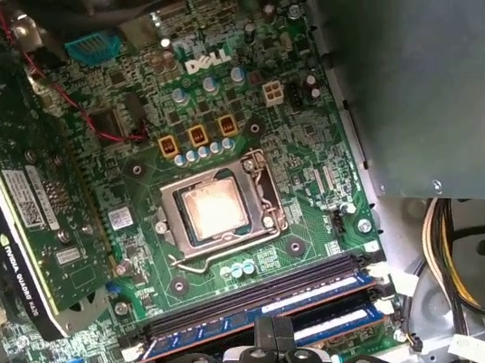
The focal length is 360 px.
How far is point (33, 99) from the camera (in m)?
0.189
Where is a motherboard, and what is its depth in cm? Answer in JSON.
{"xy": [173, 169], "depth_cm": 21.5}
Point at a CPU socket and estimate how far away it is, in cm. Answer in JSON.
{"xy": [221, 211], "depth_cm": 21.2}
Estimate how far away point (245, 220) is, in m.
0.212
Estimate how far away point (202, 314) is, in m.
0.216
